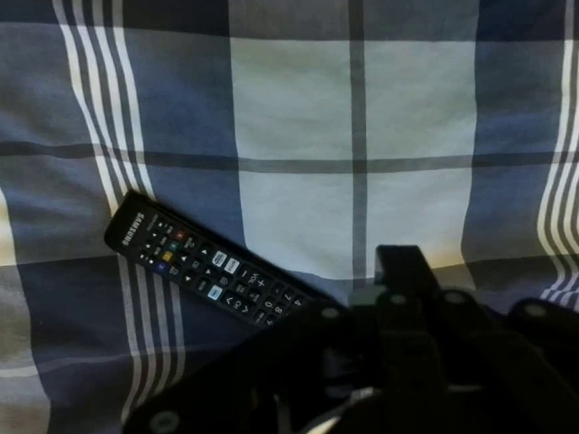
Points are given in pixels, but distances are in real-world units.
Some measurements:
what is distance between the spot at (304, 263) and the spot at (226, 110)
Measured in 3D, the distance from the spot at (304, 263) to the spot at (226, 110) is 4.5 inches.
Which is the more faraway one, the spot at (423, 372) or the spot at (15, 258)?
Between the spot at (423, 372) and the spot at (15, 258), the object deeper in the scene is the spot at (15, 258).
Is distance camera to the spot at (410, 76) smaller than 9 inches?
no
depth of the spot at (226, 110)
Seen from the camera, the spot at (226, 110) lies at a depth of 12.1 inches.
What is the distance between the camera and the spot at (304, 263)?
The distance between the camera and the spot at (304, 263) comes out to 13.4 inches.
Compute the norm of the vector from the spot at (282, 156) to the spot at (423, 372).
The spot at (282, 156) and the spot at (423, 372) are 9.3 inches apart.
